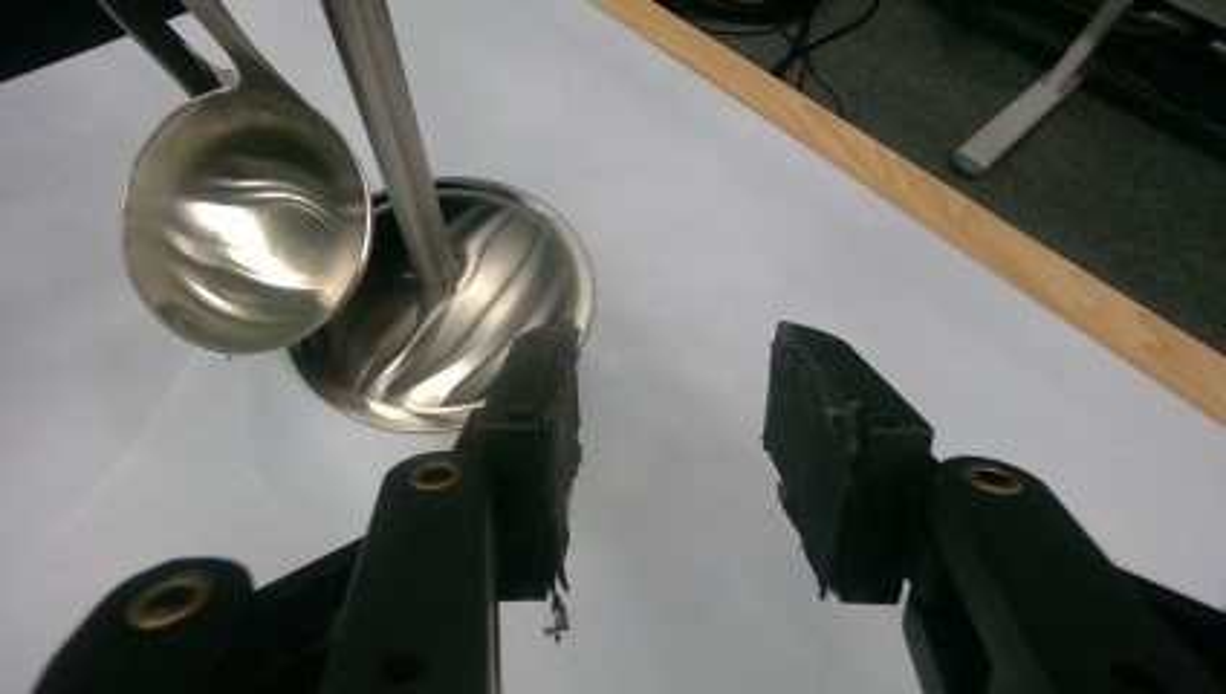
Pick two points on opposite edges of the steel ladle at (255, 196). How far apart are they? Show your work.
Actual span: about 7.4 cm
Opposite edges: (204, 344), (293, 90)
Span in pixels = sqrt((293 - 204)^2 + (344 - 90)^2) = 269 px
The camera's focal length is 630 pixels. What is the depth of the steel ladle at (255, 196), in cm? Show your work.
Distance = focal length * actual span / span in pixels = 630 * 7.4 / 269 = 17.3 cm
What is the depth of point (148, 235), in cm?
17.0
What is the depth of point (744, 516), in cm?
26.4
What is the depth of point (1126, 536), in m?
0.270
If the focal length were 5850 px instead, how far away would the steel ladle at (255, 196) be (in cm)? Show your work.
Distance = focal length * actual span / span in pixels = 5850 * 7.4 / 269 = 160.9 cm
